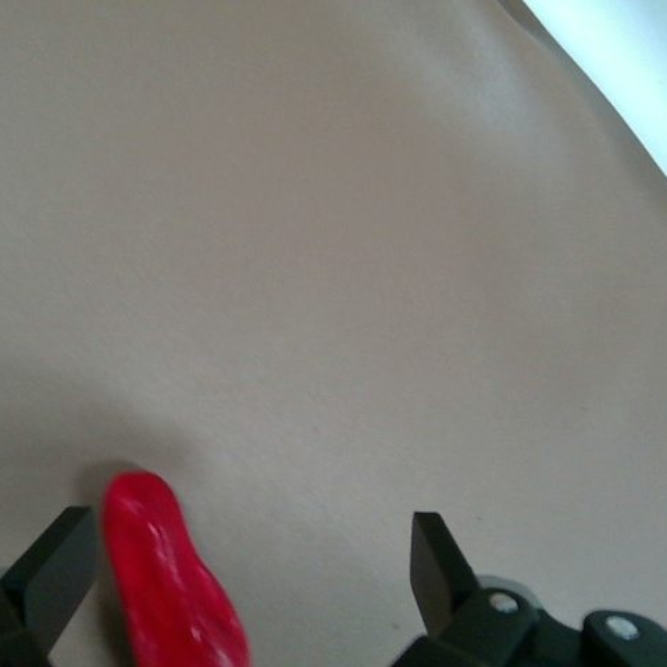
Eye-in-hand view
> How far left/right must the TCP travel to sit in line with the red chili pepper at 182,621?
left: 26 mm
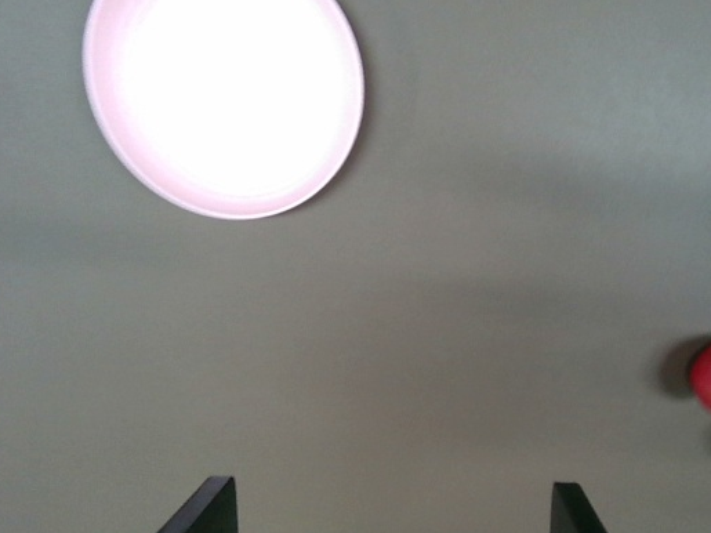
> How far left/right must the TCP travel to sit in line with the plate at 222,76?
left: 147 mm
